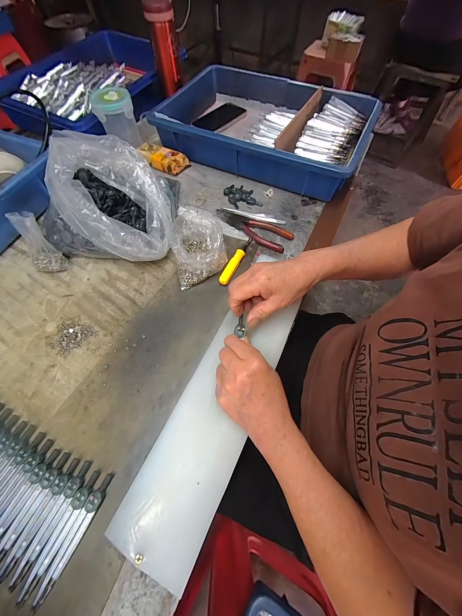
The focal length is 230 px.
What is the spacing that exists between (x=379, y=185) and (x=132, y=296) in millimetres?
1593

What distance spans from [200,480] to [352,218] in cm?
142.1

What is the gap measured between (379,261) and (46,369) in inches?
18.39

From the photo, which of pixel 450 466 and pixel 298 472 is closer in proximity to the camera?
pixel 450 466

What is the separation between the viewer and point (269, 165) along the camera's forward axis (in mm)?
433

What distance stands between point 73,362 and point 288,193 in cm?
48.2

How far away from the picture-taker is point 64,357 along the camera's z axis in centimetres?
31.8

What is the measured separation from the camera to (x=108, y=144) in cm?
34.4

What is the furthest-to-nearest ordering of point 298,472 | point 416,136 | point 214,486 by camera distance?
point 416,136 → point 214,486 → point 298,472

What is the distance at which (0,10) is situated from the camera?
3.561 ft

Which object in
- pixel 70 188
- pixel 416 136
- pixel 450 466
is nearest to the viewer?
pixel 450 466

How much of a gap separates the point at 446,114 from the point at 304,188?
6.449 feet

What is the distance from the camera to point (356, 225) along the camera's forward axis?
48.56 inches

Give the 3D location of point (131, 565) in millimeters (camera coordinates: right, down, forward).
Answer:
(-97, 250, 222)

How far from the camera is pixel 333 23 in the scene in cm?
109.6

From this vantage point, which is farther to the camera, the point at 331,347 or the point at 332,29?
the point at 332,29

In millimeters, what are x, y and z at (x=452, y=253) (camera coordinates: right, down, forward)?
(209, -51, 216)

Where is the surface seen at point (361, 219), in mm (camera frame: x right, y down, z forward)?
(721, -490, 1267)

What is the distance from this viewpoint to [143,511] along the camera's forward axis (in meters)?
0.237

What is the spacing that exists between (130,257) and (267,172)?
31.2 cm

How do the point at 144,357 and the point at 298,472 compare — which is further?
the point at 144,357

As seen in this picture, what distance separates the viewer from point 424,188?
4.261 ft

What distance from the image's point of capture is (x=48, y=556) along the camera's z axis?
22.3 cm
